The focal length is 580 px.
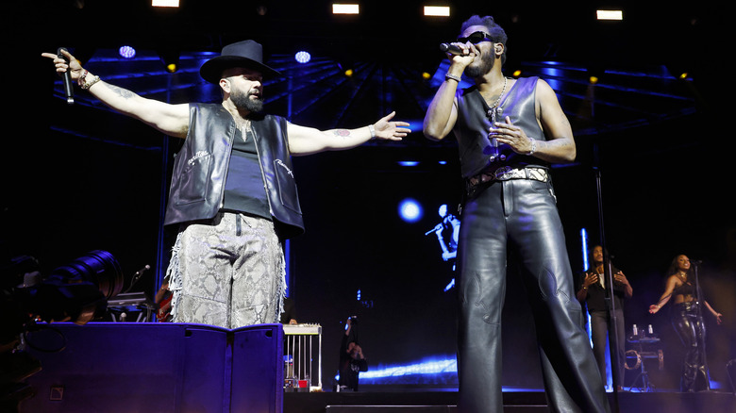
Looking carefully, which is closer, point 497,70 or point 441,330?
point 497,70

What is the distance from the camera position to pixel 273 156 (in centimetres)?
324

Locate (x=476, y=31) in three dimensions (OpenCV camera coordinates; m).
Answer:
(0.56, -0.91, 3.00)

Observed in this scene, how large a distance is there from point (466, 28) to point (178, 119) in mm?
1636

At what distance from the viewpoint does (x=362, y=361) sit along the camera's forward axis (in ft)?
31.7

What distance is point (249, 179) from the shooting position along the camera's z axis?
3.13 meters

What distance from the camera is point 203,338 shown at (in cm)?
254

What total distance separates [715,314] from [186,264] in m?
9.01

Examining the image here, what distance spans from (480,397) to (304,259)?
9.44 m

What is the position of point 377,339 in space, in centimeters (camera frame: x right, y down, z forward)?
(20, 263, 1145)

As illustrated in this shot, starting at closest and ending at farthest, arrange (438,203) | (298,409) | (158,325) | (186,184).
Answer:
(158,325) < (186,184) < (298,409) < (438,203)

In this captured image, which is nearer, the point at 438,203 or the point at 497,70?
the point at 497,70

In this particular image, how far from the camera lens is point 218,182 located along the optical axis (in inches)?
118

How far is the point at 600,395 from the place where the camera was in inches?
94.7

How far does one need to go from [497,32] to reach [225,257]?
1.85 meters

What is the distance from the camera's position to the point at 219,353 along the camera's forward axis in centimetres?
261

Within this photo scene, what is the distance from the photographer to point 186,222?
9.76 feet

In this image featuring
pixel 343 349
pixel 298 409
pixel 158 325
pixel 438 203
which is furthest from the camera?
pixel 438 203

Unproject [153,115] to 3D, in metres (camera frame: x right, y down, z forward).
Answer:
(-1.16, -0.49, 3.12)

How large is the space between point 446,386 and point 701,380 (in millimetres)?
4427

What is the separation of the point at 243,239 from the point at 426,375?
29.9 feet

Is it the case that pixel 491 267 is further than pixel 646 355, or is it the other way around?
pixel 646 355

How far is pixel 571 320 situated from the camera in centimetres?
251
